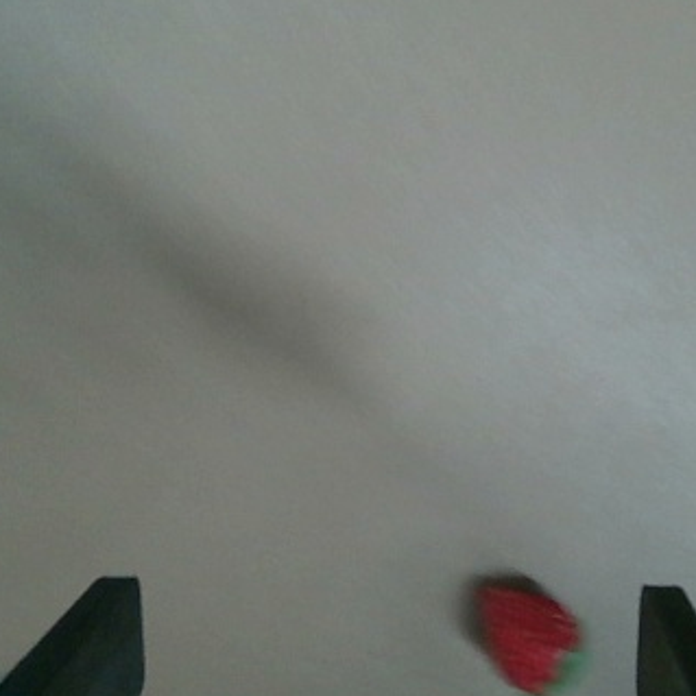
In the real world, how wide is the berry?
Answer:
about 27mm
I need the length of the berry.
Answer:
about 38mm
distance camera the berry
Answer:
about 258mm
